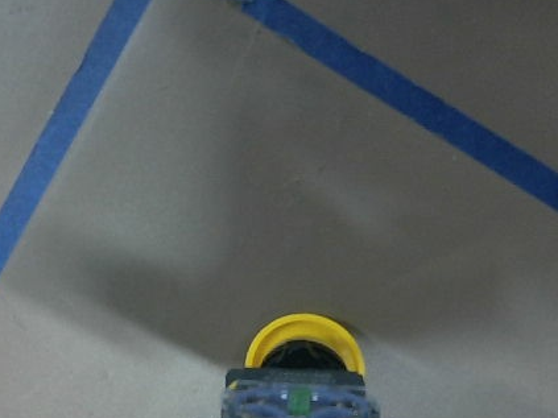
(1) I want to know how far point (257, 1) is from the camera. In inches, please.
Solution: 7.6 in.
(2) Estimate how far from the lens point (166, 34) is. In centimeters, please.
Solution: 19.5 cm.
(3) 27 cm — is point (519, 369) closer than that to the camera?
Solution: Yes.
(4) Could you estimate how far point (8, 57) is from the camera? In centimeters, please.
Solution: 19.6 cm.
